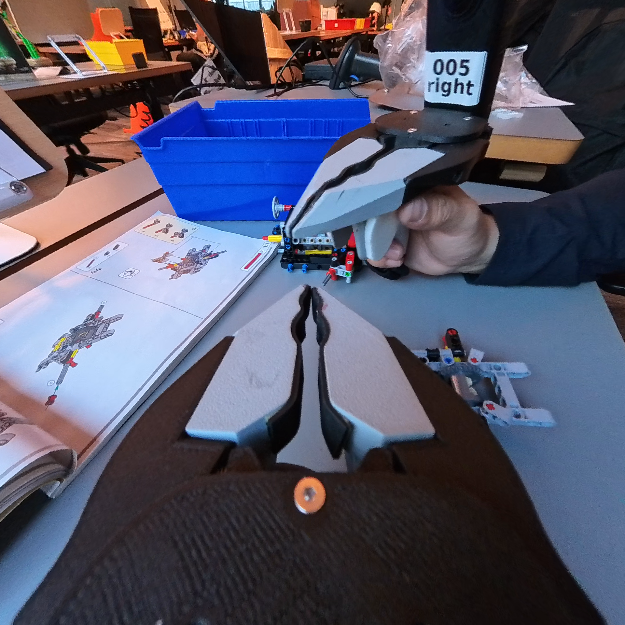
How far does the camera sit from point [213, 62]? The camera is 2508 mm from point [213, 62].
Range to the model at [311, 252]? Somewhere near 289 mm.
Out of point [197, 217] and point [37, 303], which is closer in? Point [37, 303], it seems.
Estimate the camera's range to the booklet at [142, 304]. About 248 mm from the camera.
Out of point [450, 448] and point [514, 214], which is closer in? Point [450, 448], by the look of it.
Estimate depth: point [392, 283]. It's roughly 271 mm from the lens.
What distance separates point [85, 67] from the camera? Approximately 1410 mm.
